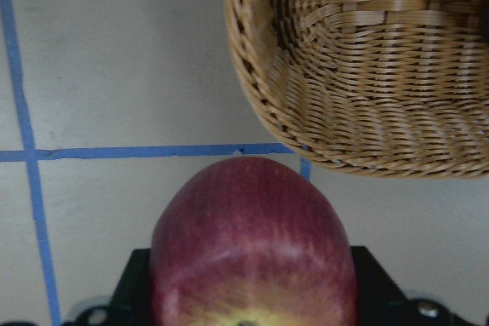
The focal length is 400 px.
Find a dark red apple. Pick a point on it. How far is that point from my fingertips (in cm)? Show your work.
Where the fingertips would meet: at (247, 264), depth ≈ 16.0 cm
Dark red apple: at (249, 248), depth ≈ 11.5 cm
Forward = object depth - fingertip depth = 11.5 - 16.0 = -4.5 cm
Right of the fingertips ≈ -0.3 cm
Down from the fingertips ≈ -2.1 cm
Straight-line distance = sqrt(forward^2 + right^2 + down^2) = sqrt((-4.5)^2 + (-0.3)^2 + (-2.1)^2) = 5.0 cm
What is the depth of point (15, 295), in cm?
37.9
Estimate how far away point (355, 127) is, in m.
0.297
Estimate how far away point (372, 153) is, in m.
0.284
